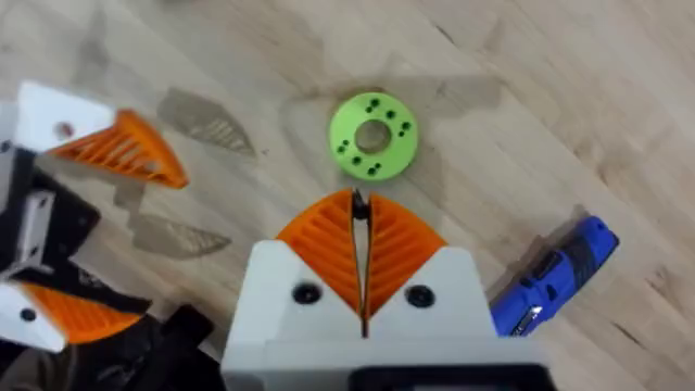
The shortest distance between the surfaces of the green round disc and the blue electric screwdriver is 17.6 cm.
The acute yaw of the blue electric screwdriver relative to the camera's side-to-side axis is 47°.
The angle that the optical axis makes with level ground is 75°.
